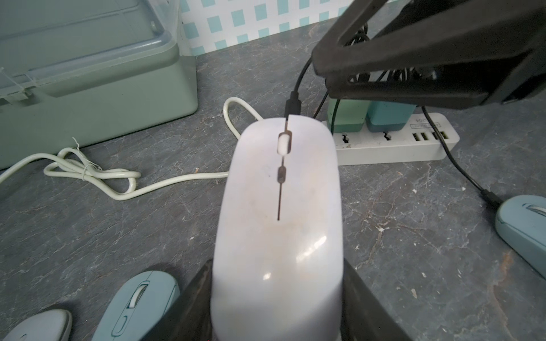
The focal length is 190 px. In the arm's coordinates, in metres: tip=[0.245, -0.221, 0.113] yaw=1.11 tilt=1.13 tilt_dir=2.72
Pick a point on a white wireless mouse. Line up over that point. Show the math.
White wireless mouse: pixel (48, 326)
Where the gripper would land: (275, 272)
Offset right in the picture ≈ -0.213 m
Offset up in the picture ≈ -0.019 m
Picture right, in the arm's axes = (cos(yaw), sin(yaw)) = (cos(1.11), sin(1.11)) = (0.445, 0.896)
Picture up, in the arm's axes = (-sin(yaw), cos(yaw)) = (-0.896, 0.445)
Move = offset right * picture right + offset up * picture up = -0.213 * (0.445, 0.896) + (-0.019) * (-0.896, 0.445) = (-0.078, -0.199) m
New position = tip + move = (0.245, -0.221) + (-0.078, -0.199) = (0.167, -0.420) m
Length of the move = sqrt((-0.078)^2 + (-0.199)^2) = 0.214 m
Lined up already (within 0.02 m)? 0.214 >= 0.02, so no
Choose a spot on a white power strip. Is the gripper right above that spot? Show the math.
White power strip: pixel (363, 147)
Where the gripper would land: (275, 272)
Offset right in the picture ≈ 0.097 m
Offset up in the picture ≈ 0.133 m
Picture right, in the arm's axes = (cos(yaw), sin(yaw)) = (cos(1.11), sin(1.11)) = (0.445, 0.896)
Picture up, in the arm's axes = (-sin(yaw), cos(yaw)) = (-0.896, 0.445)
Move = offset right * picture right + offset up * picture up = 0.097 * (0.445, 0.896) + 0.133 * (-0.896, 0.445) = (-0.076, 0.146) m
New position = tip + move = (0.245, -0.221) + (-0.076, 0.146) = (0.169, -0.075) m
Length of the move = sqrt((-0.076)^2 + 0.146^2) = 0.165 m
Lined up (within 0.02 m)? 0.165 >= 0.02, so no
